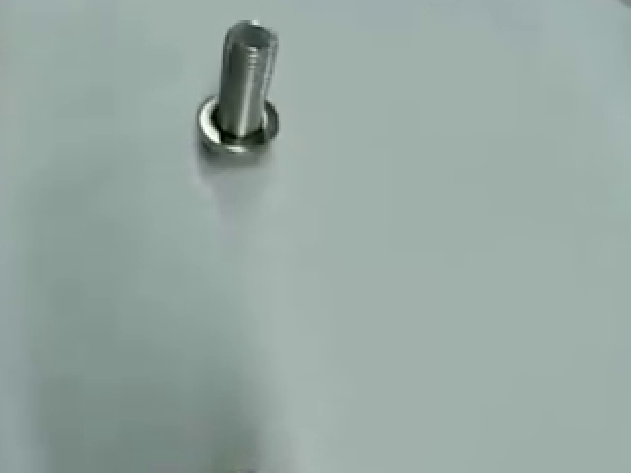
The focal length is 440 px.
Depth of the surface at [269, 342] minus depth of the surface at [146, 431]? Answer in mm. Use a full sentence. The surface at [269, 342] sits deeper in the scene than the surface at [146, 431], by 27 millimeters.
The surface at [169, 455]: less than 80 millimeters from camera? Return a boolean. false
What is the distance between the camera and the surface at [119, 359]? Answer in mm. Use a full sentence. The range from the camera to the surface at [119, 359] is 146 millimeters.
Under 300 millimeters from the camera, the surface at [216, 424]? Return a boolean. true
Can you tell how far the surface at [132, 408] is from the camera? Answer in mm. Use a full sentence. The surface at [132, 408] has a depth from the camera of 140 millimeters.
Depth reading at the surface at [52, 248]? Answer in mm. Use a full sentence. The camera sees the surface at [52, 248] at a depth of 157 millimeters.
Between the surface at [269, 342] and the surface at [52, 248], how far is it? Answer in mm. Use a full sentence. A straight line from the surface at [52, 248] to the surface at [269, 342] would be 99 millimeters long.
